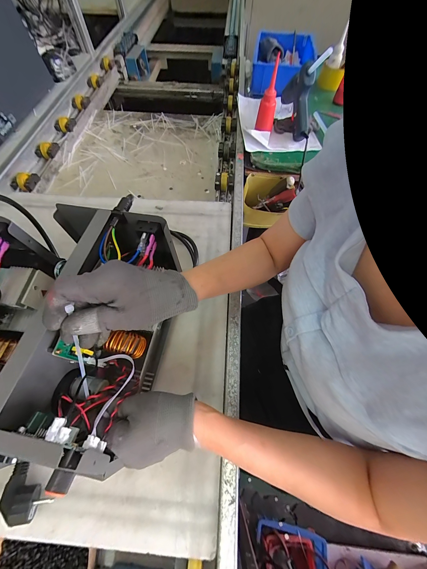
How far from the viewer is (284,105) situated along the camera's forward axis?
70.5 cm

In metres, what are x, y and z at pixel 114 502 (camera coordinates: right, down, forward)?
(-0.129, 0.283, 0.291)

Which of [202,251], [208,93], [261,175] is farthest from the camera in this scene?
[208,93]

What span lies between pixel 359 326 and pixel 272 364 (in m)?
0.287

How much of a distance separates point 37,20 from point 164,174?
2.859 feet

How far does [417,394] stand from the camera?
0.511 ft

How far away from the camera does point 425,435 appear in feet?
0.481

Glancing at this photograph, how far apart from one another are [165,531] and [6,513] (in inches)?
7.26

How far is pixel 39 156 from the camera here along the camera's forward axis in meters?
0.701

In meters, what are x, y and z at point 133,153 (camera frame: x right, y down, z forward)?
(-0.274, -0.450, 0.772)

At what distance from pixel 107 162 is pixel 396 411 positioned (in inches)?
36.14

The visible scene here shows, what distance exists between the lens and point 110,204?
55.3cm

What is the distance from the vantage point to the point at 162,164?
754 mm

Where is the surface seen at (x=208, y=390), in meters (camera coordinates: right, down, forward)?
(-0.009, 0.166, 0.350)

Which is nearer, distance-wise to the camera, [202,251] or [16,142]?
[202,251]

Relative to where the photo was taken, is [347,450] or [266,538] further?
[266,538]

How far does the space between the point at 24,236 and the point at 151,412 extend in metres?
0.270

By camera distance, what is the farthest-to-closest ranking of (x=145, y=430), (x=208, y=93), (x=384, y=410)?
(x=208, y=93)
(x=145, y=430)
(x=384, y=410)

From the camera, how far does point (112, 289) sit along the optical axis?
0.201 metres

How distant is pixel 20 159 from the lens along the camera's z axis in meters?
0.657

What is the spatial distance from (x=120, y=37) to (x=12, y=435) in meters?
1.675

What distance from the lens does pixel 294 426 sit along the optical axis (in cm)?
33.9

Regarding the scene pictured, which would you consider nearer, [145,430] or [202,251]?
[145,430]
